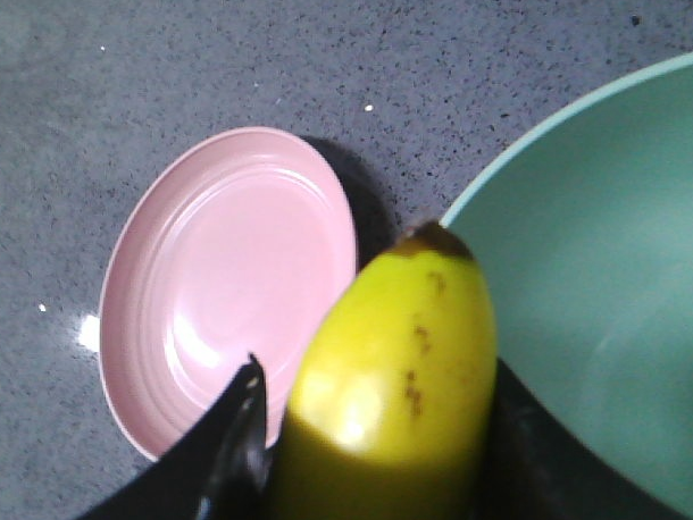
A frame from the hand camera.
- Let me know the depth of pixel x=86, y=73. Use cm. Tell me briefly.
- Close to 53.0 centimeters.
- Let me know the depth of pixel x=675, y=387. Use cm. Tell me briefly.
- Close to 20.3 centimeters.
- Let me know the depth of pixel x=50, y=269. Use cm. Tell me briefly.
- Close to 46.1 centimeters.
